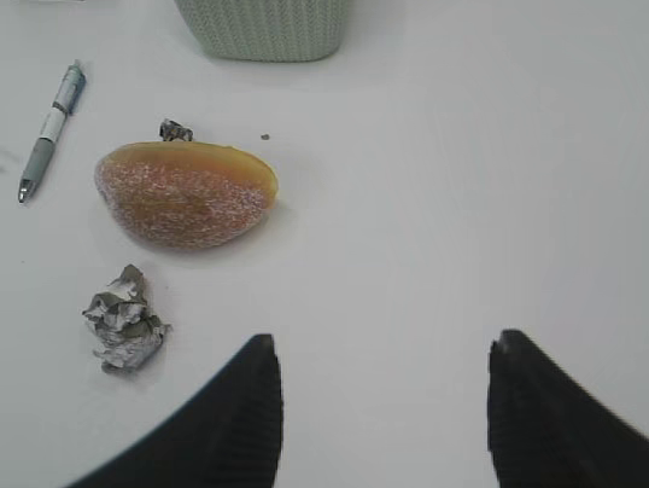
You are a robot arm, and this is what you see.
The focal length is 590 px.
Input: With 12 o'clock as straight ahead, which is closer to the direction of the paper scrap seen at (122, 319) for a viewer at the camera looking where it looks: 3 o'clock or 9 o'clock?
Output: 9 o'clock.
Input: If the photo is revealed on screen with an upward wipe, which of the bread seen at (177, 193) or the paper scrap seen at (122, 319) shows up first?
Output: The paper scrap.
Input: Seen from the wrist camera, if the bread seen at (177, 193) were carried over to a box held by the gripper, which way would the bread seen at (177, 193) move, left or right?
Output: Right.
